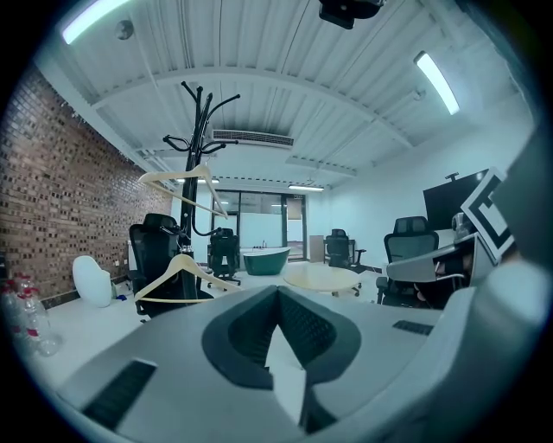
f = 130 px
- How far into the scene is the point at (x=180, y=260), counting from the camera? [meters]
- Close to 0.392 meters.
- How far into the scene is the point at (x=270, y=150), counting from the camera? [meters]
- Close to 2.727 meters.
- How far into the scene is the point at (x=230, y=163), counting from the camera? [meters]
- Close to 3.826 meters.
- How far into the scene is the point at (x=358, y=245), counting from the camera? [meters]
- Close to 4.242 meters.
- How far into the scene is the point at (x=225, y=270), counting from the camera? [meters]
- Close to 2.667 meters.
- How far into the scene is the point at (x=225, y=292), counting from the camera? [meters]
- Close to 2.513 meters.
